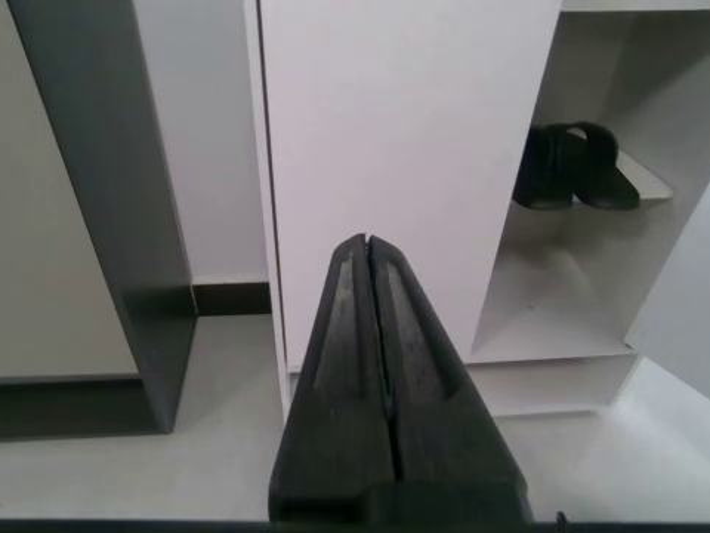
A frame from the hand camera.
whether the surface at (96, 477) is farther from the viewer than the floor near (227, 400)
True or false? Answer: false
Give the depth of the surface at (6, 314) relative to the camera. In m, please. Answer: That's 0.520 m.
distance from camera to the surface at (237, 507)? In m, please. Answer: Around 0.611 m.
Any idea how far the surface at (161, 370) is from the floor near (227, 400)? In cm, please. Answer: About 12.8 cm apart.
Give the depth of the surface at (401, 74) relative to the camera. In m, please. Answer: Around 0.422 m.
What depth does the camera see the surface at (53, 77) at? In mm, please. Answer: Roughly 400 mm from the viewpoint.
